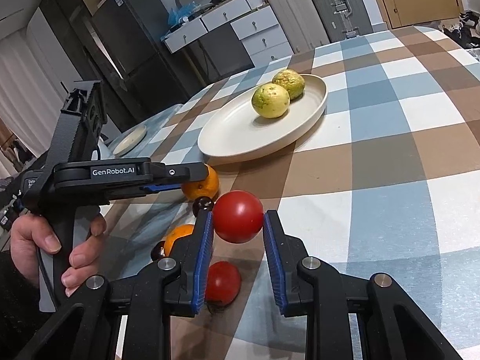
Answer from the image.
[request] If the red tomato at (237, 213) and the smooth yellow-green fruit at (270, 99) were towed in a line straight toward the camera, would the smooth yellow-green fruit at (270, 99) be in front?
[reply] no
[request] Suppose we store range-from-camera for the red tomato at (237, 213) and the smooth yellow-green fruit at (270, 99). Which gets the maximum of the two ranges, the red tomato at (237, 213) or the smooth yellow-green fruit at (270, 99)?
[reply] the smooth yellow-green fruit
